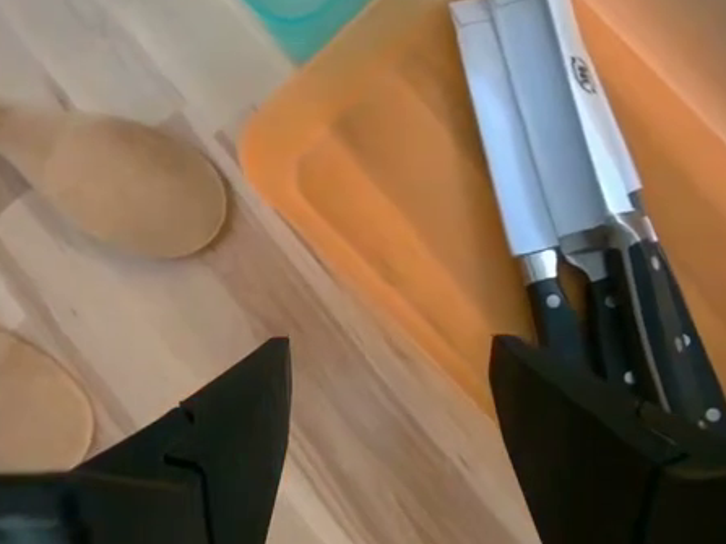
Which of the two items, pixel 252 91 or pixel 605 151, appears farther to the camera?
pixel 252 91

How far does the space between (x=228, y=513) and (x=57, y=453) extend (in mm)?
248

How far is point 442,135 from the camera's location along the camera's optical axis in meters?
0.259

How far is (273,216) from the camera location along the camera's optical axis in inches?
10.26

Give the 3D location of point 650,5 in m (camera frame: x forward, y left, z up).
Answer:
(0.240, -0.131, 0.122)

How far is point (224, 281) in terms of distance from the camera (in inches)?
10.29

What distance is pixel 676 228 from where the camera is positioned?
25.9cm

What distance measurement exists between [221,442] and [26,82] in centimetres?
27.4

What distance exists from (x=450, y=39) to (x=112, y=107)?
0.563 ft

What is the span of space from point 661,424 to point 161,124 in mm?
254

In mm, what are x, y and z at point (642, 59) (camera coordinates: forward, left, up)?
(256, -136, 104)

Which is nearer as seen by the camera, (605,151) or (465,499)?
(605,151)

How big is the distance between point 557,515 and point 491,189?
0.197 meters

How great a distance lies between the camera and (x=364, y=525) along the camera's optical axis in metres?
0.264

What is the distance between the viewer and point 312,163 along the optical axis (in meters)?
0.259

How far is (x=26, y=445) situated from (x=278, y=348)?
0.238m

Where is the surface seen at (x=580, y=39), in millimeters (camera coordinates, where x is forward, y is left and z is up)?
(243, -100, 107)

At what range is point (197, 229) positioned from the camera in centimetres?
25.3

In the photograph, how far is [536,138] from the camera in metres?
0.247

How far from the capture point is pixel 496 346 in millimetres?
106

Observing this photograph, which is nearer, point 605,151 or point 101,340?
point 605,151
